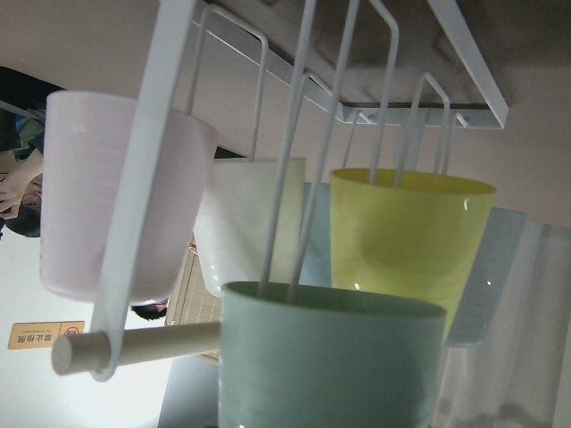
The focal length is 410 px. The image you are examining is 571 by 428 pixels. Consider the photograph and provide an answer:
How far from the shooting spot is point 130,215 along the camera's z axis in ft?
0.48

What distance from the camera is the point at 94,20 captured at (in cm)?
29.3

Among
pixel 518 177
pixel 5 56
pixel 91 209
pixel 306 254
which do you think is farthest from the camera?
pixel 518 177

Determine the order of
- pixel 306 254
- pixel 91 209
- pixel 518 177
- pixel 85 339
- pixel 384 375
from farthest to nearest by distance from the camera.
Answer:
1. pixel 518 177
2. pixel 306 254
3. pixel 91 209
4. pixel 85 339
5. pixel 384 375

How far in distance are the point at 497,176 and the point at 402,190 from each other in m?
0.40

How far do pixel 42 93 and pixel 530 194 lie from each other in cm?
68.3

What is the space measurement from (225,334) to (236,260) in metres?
0.10

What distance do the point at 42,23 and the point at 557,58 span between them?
1.151 feet

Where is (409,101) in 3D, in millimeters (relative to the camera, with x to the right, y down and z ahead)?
(94, -88, 317)

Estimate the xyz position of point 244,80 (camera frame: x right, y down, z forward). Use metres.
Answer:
(-0.035, -0.116, 0.353)

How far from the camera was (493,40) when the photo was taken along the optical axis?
20.4 centimetres

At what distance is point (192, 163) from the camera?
0.18 metres

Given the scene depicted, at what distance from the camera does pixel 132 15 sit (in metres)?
0.27

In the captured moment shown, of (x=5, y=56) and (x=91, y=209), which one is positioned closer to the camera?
(x=91, y=209)

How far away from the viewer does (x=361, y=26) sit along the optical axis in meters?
0.22

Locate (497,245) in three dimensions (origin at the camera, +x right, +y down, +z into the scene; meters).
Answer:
(0.113, 0.016, 0.222)

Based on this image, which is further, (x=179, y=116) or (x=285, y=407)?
(x=179, y=116)

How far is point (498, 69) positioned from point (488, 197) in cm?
9.9

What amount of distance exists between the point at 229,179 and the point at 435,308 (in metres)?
0.12

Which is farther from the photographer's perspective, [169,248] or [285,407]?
[169,248]

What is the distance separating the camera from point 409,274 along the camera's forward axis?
0.565ft

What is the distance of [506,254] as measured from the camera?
22.7 cm

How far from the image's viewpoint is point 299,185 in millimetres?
245
